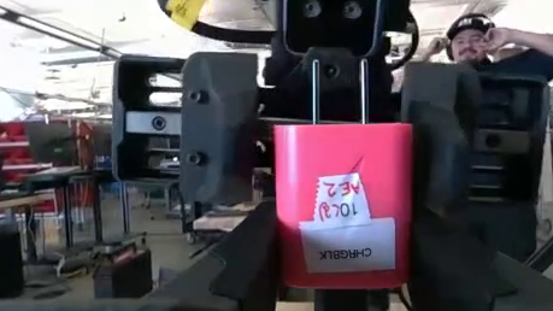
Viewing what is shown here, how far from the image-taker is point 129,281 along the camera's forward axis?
8.948 feet

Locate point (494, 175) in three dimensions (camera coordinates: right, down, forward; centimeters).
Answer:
(9.2, 0.8, 15.7)

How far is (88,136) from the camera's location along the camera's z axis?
4.211 meters

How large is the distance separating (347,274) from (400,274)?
12 mm

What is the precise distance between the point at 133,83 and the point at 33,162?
14.018 ft

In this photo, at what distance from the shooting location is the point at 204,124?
14.3 centimetres

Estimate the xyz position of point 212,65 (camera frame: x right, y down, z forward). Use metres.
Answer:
(-0.023, -0.033, 0.144)

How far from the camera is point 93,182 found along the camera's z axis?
13.400ft

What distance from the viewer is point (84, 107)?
198.31 inches

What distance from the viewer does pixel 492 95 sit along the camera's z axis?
0.157 meters

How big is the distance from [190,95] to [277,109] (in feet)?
0.129

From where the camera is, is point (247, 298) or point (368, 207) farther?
point (368, 207)

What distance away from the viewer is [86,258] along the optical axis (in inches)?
143.47

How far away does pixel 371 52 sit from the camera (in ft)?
0.565

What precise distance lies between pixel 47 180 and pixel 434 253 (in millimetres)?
4225

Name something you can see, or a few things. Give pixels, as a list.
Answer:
- dark cap [470,24]

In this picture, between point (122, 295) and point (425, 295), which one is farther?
point (122, 295)

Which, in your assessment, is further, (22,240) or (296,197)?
(22,240)
